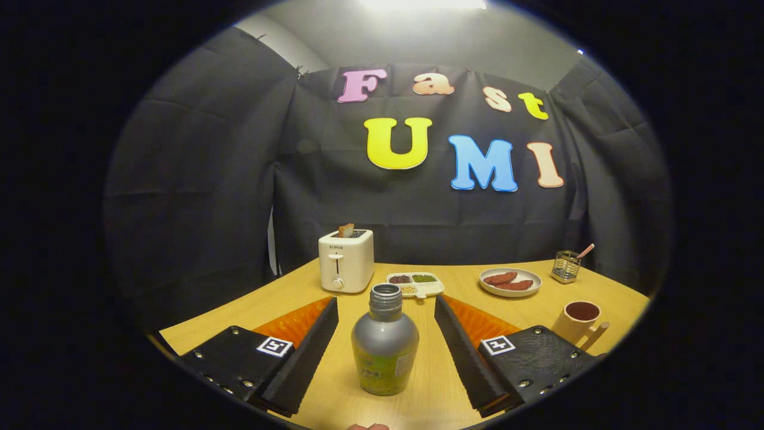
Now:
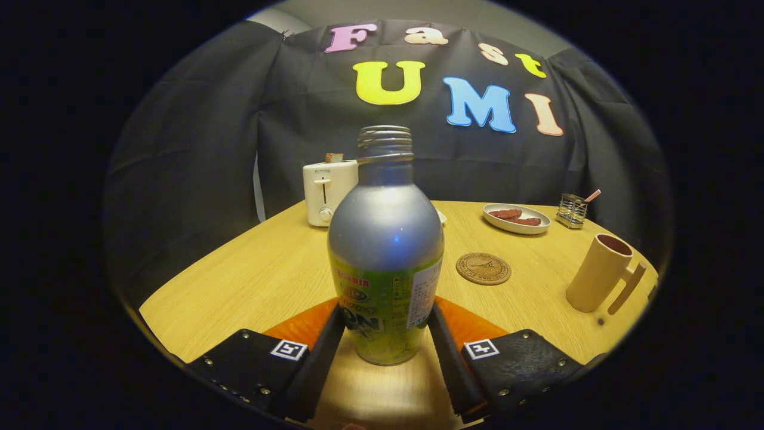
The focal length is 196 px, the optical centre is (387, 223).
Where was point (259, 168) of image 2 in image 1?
[274, 221]
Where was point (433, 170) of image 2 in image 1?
[438, 236]
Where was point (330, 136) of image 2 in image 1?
[343, 199]
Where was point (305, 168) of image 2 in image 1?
[321, 241]
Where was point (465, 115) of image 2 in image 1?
[469, 178]
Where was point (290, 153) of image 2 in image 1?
[304, 212]
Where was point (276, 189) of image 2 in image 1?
[289, 245]
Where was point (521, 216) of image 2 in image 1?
[516, 279]
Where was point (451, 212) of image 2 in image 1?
[451, 279]
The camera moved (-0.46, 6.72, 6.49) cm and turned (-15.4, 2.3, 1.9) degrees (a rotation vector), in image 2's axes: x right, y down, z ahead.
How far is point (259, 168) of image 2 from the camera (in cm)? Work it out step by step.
In image 1: (274, 221)
Lens distortion: too large to triangulate
Estimated depth ≈ 69.1 cm
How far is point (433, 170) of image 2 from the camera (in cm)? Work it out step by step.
In image 1: (438, 236)
Lens distortion: too large to triangulate
Estimated depth ≈ 70.6 cm
